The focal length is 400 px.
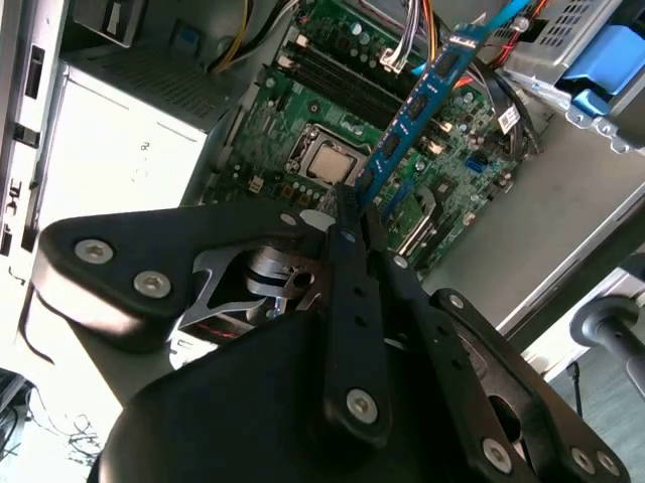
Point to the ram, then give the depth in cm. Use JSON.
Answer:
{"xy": [418, 101], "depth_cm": 15.1}

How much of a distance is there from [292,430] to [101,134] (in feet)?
0.718

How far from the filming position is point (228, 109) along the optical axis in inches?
10.84

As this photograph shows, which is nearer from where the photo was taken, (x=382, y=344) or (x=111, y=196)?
(x=382, y=344)

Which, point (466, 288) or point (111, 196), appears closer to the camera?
point (111, 196)

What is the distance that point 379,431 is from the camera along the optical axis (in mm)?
63

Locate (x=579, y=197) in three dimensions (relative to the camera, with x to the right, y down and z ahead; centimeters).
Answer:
(19.5, -3.1, 29.8)

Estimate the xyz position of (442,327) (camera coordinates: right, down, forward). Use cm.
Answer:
(3.0, 2.2, 9.7)

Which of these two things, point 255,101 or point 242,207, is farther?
point 255,101

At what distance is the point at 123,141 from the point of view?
0.740 feet

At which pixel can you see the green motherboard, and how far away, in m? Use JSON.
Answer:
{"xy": [332, 111], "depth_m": 0.355}

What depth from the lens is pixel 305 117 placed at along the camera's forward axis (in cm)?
35.9

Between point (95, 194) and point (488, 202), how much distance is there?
0.342 metres

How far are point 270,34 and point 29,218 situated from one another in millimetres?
223

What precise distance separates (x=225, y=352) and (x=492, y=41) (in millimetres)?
320

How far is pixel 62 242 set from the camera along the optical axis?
7.4cm

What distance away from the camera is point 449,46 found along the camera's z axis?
146mm

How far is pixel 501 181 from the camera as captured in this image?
377mm

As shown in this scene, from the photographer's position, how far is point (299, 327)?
0.087m
